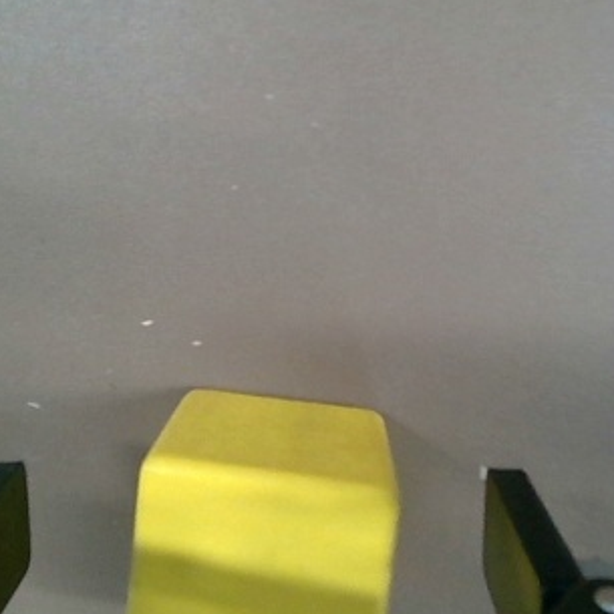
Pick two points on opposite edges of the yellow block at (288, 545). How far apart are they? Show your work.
True span ~ 4.8 cm
Edges: (133, 534), (393, 554)
Apparent span = sqrt((393 - 133)**2 + (554 - 534)**2) = 261 px
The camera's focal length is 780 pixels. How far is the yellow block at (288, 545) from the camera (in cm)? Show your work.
Distance from the camera = focal length * true span / apparent span = 780 * 4.8 / 261 = 14.3 cm
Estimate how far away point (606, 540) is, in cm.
19.4
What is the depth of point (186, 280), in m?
0.191
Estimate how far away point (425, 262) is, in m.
0.190
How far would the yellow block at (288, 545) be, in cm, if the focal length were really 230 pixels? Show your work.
Distance from the camera = focal length * true span / apparent span = 230 * 4.8 / 261 = 4.2 cm
